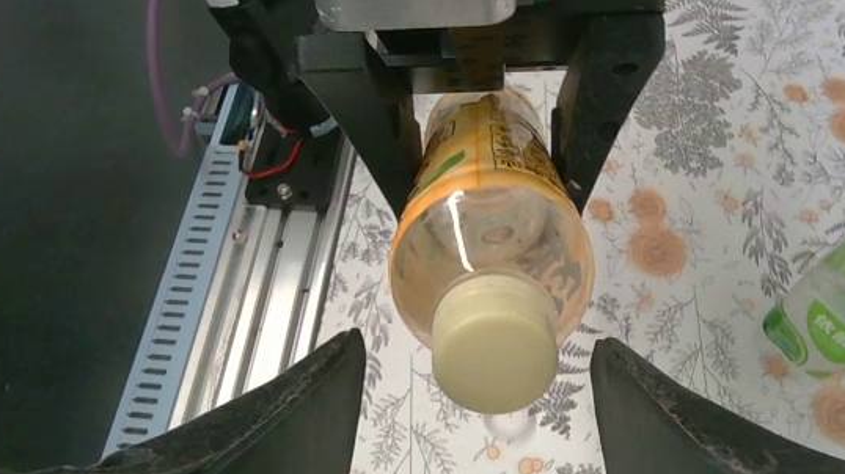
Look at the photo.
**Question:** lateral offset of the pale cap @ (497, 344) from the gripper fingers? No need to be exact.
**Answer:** 5 mm to the right.

